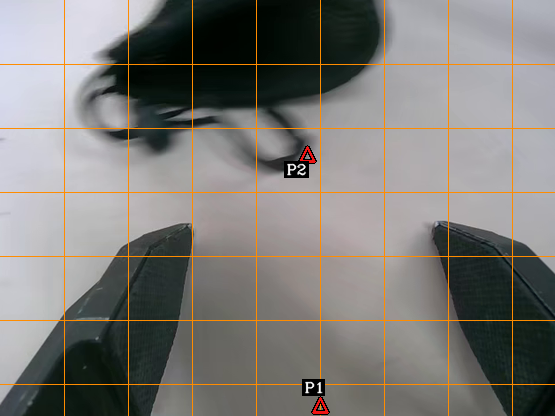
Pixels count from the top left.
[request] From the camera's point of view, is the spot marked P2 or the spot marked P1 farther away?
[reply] The spot marked P2
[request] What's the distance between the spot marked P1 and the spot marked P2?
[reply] 77 millimeters
